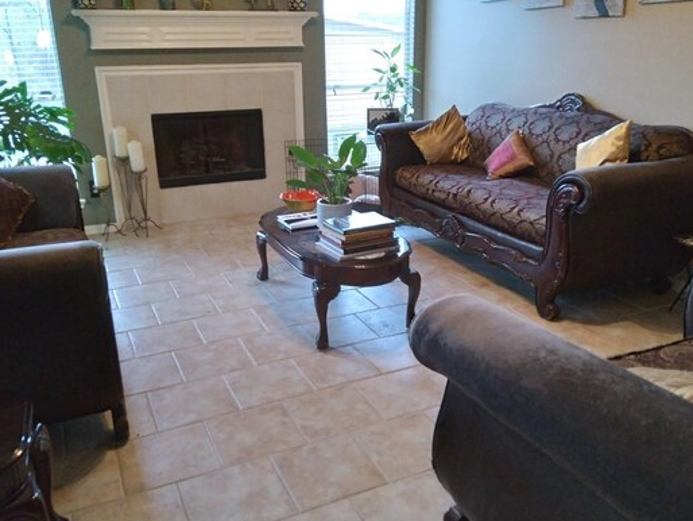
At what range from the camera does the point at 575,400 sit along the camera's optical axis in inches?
40.4

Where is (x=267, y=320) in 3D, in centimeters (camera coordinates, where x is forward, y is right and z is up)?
(300, -40, -31)

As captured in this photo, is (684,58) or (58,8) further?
(58,8)

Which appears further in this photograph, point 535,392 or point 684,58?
point 684,58

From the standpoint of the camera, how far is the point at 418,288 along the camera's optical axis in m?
2.84

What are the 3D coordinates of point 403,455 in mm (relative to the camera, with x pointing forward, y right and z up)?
(1995, 195, -660)

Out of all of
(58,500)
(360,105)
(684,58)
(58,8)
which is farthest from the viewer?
(360,105)

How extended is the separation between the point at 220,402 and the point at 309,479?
22.9 inches

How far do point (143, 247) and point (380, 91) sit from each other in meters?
2.48

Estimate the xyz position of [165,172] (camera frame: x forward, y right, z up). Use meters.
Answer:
(4.64, -1.43, 0.70)

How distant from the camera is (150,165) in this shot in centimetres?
454

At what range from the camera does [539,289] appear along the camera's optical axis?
2976mm

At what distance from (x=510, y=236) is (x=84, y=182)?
3141 mm

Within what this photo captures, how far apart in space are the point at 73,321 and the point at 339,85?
12.3 feet

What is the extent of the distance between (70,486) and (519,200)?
247cm

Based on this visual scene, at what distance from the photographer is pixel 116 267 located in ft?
12.3

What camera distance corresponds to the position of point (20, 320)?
5.67ft

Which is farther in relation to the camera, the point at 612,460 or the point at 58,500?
the point at 58,500

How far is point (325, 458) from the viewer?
199cm

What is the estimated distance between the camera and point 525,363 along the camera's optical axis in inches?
44.7

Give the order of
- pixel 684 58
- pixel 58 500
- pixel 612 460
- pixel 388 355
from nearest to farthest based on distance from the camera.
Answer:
pixel 612 460, pixel 58 500, pixel 388 355, pixel 684 58

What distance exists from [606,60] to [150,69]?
10.4ft

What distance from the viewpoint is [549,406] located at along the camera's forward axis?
1.05m
